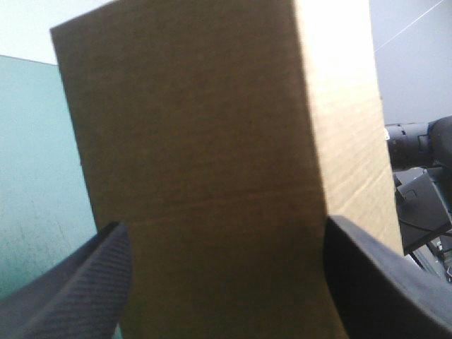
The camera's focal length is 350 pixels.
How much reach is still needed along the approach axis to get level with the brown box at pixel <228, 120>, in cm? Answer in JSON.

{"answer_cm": 1.7}

